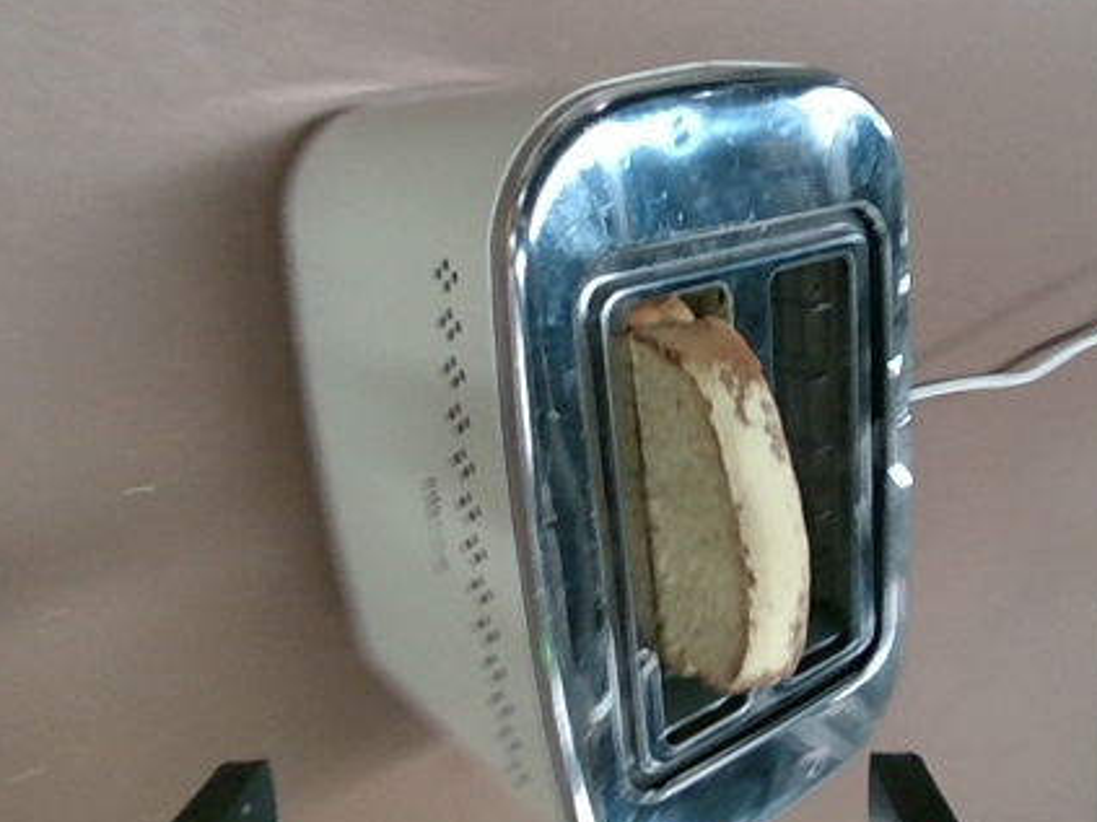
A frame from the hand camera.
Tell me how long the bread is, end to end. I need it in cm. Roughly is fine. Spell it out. Ten centimetres.
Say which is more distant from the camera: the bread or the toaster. The toaster.
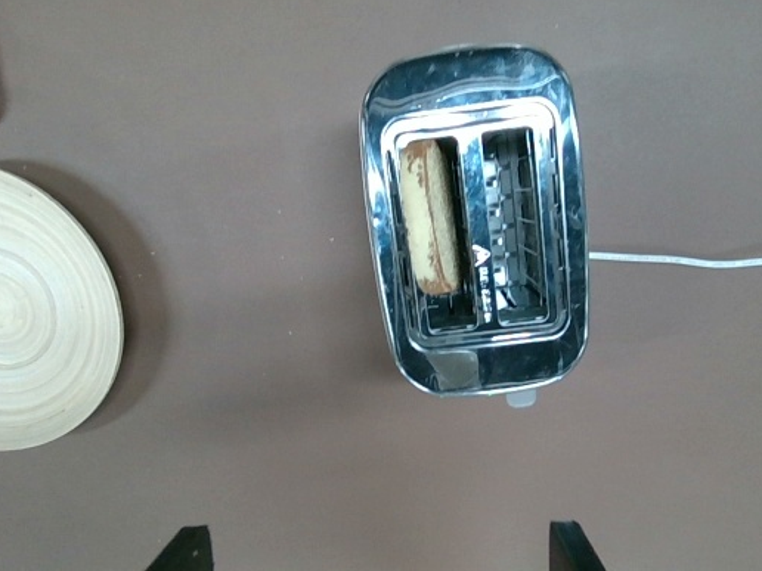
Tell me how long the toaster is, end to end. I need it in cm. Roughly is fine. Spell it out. Twenty-five centimetres.
